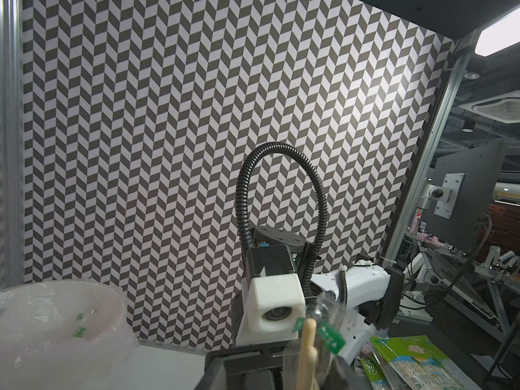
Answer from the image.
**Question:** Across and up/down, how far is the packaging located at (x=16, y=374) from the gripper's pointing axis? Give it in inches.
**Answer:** Shift 11.5 in to the left and 7.3 in down.

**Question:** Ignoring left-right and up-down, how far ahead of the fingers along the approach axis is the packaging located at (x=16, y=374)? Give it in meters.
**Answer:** About 0.119 m, forward only.

